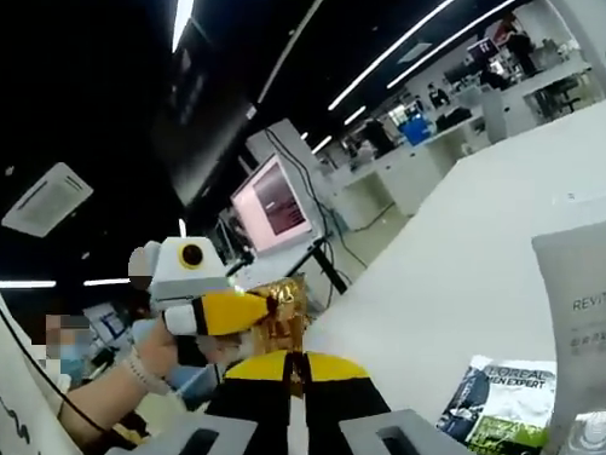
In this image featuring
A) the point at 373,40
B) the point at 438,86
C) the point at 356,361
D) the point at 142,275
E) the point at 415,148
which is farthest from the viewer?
the point at 438,86

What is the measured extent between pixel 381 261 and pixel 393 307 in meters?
0.212

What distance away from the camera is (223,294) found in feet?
0.490

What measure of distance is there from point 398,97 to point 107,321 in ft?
25.156

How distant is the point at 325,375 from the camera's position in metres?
0.083

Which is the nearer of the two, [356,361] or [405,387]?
[405,387]

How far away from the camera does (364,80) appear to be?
4.793 m

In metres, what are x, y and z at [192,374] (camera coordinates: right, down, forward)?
(-0.575, 0.764, 1.091)

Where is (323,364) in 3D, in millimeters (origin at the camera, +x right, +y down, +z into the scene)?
(8, 55, 92)

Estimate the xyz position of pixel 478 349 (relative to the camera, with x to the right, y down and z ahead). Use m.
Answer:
(0.196, 0.132, 0.211)

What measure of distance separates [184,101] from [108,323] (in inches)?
205.14

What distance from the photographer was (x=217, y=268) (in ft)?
0.823

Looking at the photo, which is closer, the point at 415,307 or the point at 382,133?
the point at 415,307

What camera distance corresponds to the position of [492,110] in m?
1.412

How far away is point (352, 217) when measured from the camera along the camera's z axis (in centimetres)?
374.7

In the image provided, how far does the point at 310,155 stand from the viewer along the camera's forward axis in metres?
4.831

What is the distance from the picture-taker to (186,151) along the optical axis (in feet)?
2.394

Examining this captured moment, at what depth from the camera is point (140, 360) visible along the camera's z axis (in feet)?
0.722

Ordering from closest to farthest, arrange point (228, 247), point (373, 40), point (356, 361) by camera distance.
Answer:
point (356, 361) < point (228, 247) < point (373, 40)

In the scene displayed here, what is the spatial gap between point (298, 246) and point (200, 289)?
0.460m

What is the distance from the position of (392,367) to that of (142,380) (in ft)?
1.012

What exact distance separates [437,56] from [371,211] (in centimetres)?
361.0

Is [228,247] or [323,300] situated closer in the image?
[228,247]
